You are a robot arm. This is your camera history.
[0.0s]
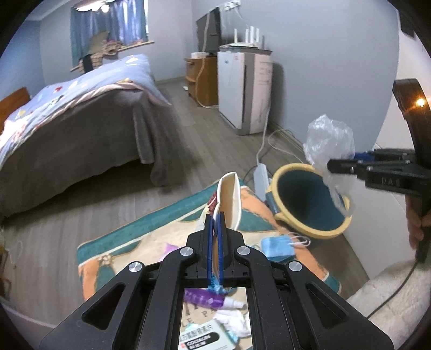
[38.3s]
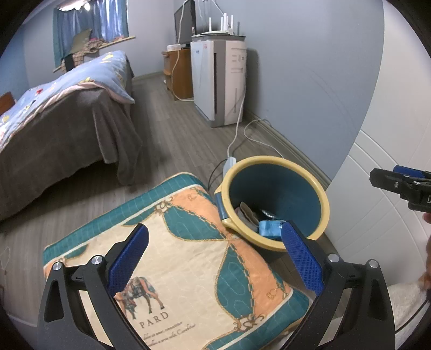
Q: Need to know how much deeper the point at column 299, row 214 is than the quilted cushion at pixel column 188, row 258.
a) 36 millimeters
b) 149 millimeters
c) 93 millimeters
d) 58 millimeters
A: b
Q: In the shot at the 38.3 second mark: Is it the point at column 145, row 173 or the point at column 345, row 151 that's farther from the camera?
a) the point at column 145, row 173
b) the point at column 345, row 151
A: a
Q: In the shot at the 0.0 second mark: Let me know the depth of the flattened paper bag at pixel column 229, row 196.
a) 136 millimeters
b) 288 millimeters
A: a
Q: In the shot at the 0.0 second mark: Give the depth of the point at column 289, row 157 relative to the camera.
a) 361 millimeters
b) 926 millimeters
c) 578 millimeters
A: b
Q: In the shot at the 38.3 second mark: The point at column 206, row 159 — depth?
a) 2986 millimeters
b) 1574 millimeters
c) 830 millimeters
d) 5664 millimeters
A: c
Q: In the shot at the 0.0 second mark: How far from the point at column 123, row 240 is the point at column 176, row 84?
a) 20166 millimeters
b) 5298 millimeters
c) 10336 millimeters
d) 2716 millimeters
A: d
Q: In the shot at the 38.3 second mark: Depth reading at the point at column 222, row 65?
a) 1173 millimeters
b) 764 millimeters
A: b
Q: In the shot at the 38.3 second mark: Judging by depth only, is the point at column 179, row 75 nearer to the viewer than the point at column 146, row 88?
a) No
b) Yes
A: b
